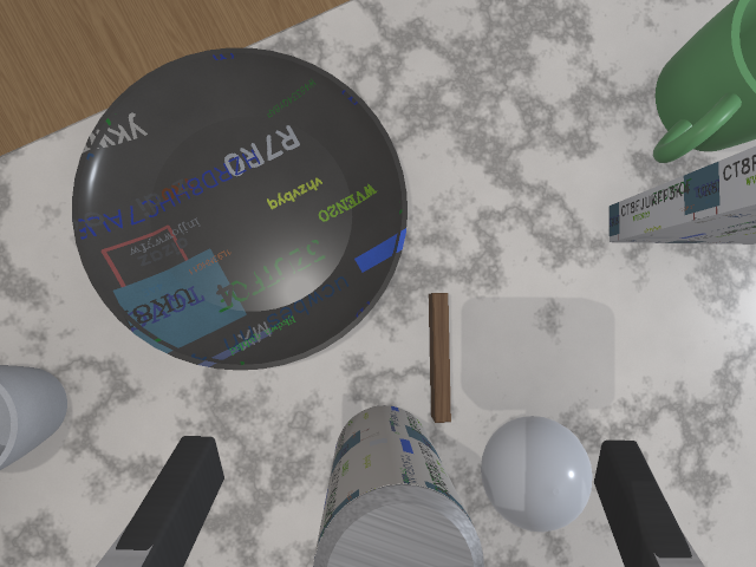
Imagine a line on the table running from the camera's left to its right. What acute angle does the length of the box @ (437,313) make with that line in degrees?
89°
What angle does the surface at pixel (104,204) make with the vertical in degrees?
56°
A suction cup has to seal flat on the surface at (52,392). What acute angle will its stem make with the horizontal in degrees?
9°
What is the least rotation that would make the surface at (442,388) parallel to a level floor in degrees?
1°
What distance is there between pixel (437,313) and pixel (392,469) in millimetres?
113 mm
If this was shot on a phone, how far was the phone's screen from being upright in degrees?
87°
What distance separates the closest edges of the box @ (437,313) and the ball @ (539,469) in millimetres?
22 mm
